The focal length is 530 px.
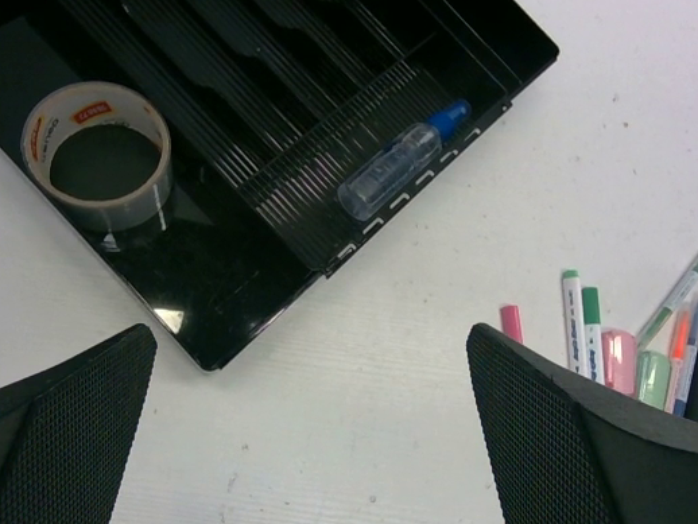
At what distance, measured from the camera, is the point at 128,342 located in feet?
0.427

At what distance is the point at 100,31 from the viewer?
0.374 m

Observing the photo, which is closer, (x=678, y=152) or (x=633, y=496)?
(x=633, y=496)

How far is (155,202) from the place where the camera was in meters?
0.343

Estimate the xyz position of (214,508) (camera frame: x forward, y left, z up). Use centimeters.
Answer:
(32.2, 8.4, -15.4)

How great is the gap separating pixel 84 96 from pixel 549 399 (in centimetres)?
33.7

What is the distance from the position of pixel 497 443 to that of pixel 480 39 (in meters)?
0.398

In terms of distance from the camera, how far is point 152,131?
35.0 centimetres

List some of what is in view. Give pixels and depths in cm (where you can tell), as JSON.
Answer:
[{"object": "tape ring", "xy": [96, 160]}, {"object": "blue-capped clear pen", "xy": [395, 167]}, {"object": "black divided tray", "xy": [231, 26], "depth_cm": 40.0}]

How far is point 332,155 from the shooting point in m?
0.398

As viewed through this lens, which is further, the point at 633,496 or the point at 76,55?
the point at 76,55

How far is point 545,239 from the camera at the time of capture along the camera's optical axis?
436 millimetres

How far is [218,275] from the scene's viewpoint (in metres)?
0.356

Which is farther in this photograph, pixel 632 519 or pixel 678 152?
pixel 678 152

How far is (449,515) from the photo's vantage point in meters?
0.358

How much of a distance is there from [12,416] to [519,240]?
0.400 metres

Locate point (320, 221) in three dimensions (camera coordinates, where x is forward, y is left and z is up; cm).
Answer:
(38.3, 2.1, 2.9)

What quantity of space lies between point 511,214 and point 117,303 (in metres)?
0.307
